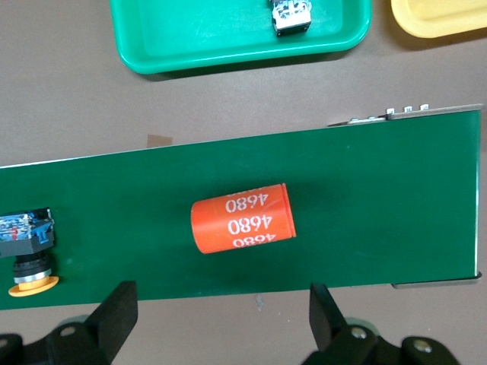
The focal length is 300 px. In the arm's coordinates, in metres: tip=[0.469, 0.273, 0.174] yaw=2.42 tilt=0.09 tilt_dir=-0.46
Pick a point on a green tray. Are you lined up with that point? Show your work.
Green tray: pixel (161, 36)
Where the gripper would land: (239, 245)
Gap right in the picture ≈ -0.091 m
Gap up in the picture ≈ 0.197 m
Picture right, in the arm's axes = (cos(yaw), sin(yaw)) = (cos(2.42), sin(2.42)) = (-0.751, 0.661)
Picture up, in the arm's axes = (-sin(yaw), cos(yaw)) = (-0.661, -0.751)
Move = gap right × picture right + gap up × picture up = -0.091 × (-0.751, 0.661) + 0.197 × (-0.661, -0.751) = (-0.062, -0.208) m
Goal = tip + move = (0.469, 0.273) + (-0.062, -0.208) = (0.407, 0.065) m
Length of the move = √((-0.062)² + (-0.208)²) = 0.217 m
Lined up (within 0.02 m)? 0.217 ≥ 0.02, so no
